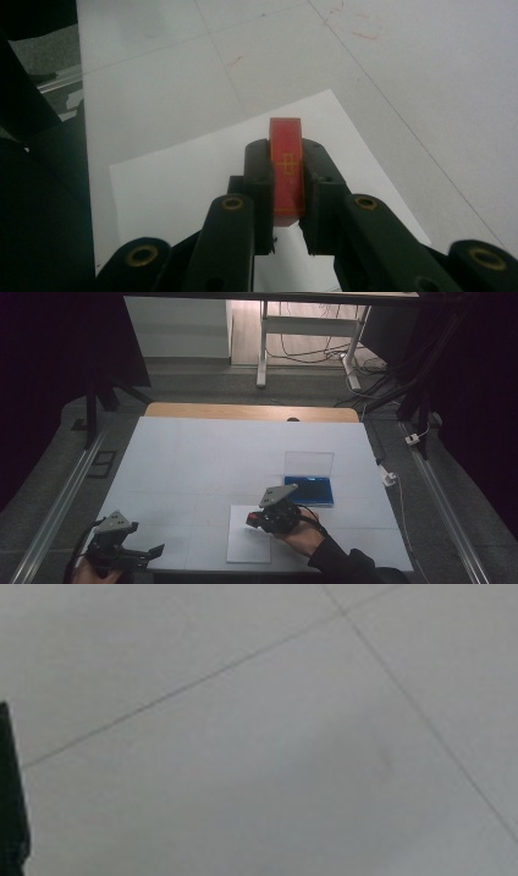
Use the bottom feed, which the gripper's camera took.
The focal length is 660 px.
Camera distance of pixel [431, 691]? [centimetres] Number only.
19.7

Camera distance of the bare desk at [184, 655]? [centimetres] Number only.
19.2

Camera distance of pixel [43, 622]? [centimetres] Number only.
19.1

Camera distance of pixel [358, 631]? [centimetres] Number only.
20.4

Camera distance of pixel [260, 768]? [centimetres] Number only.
17.9

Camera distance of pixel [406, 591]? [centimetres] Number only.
21.3

